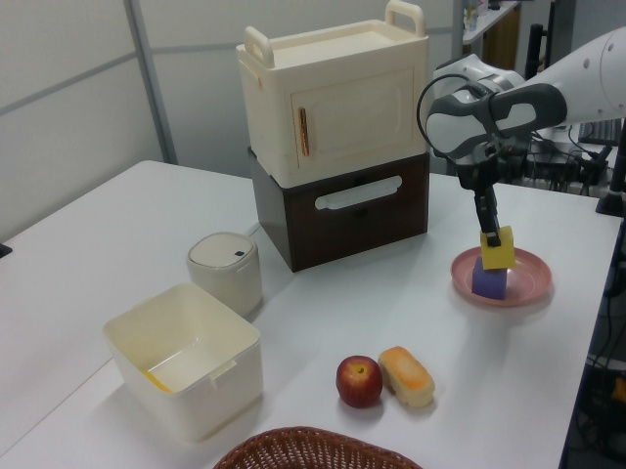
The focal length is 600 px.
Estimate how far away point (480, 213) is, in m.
1.07
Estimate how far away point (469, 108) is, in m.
0.87
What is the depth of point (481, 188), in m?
1.08
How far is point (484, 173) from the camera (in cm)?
106.9
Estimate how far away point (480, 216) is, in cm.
107.7
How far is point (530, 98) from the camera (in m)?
0.78
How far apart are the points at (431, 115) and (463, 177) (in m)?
0.20
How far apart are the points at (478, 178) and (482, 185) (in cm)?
1.5
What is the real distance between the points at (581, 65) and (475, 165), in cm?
37.4
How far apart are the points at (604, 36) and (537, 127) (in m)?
0.13
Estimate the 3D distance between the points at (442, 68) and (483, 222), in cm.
28.4
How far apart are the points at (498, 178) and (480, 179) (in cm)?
3.6
